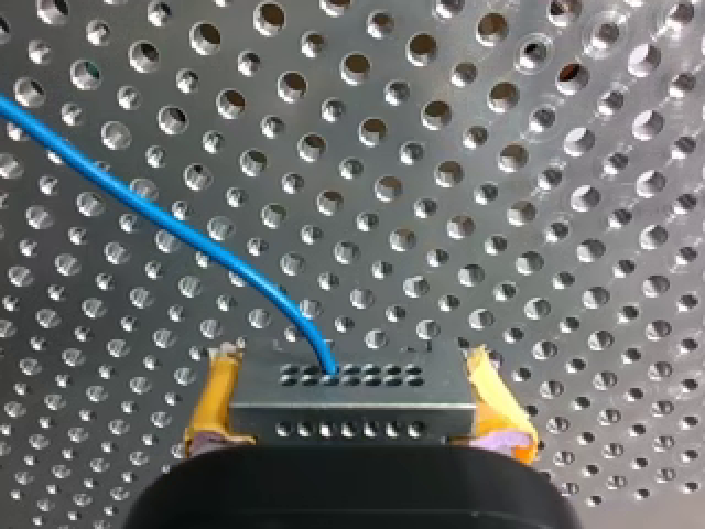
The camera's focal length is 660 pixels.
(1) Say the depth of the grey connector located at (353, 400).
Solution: 4.2 in
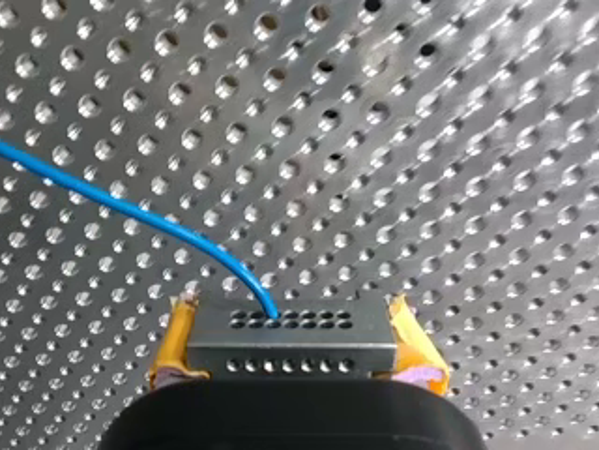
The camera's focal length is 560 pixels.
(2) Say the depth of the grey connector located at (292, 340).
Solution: 4.3 in
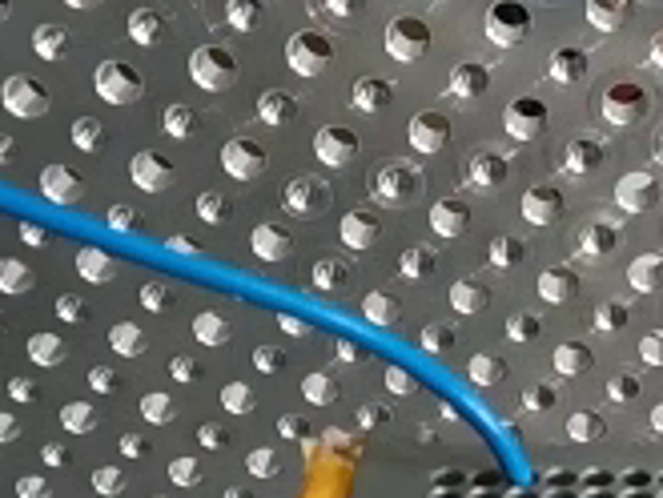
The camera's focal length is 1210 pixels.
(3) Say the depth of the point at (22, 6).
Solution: 10.0 in
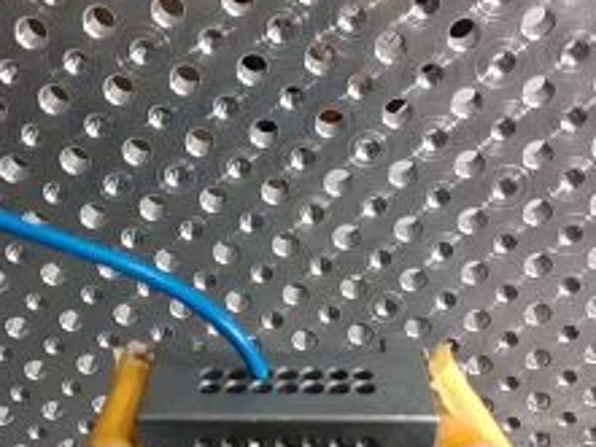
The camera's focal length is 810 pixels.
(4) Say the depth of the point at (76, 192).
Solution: 10.2 in
